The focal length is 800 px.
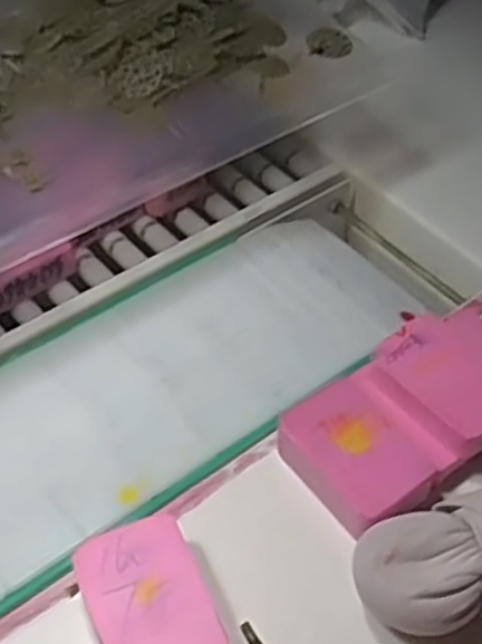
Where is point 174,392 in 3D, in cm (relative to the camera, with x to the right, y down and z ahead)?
(-3.4, 3.7, 41.8)

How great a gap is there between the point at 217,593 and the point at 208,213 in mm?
256

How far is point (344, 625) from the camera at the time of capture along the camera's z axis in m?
0.342

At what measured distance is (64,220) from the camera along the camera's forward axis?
1.532 feet

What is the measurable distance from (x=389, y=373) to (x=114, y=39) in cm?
22.0

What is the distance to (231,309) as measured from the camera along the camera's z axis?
0.451 metres

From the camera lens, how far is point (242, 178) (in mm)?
544

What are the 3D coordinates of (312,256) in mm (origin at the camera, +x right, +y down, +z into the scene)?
(44, -39, 489)

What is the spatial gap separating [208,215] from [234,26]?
0.386 feet

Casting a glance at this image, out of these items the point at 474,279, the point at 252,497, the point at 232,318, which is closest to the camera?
the point at 252,497

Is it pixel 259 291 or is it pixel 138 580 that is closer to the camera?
pixel 138 580

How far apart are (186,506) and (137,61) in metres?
0.224

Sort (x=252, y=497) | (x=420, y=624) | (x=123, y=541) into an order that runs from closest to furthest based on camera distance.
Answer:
(x=420, y=624) → (x=123, y=541) → (x=252, y=497)

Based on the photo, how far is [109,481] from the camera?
0.385 m

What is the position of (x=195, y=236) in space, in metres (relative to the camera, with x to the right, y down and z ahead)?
(-0.027, -0.053, 0.510)

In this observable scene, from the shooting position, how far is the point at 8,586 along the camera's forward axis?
0.353m

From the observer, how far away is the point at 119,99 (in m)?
0.421

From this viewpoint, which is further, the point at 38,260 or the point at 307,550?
the point at 38,260

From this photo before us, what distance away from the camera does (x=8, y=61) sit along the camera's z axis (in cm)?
43.4

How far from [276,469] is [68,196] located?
0.641 ft

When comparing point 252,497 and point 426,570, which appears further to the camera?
point 252,497

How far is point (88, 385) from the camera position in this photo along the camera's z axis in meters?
0.420

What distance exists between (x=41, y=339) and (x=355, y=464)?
0.186m
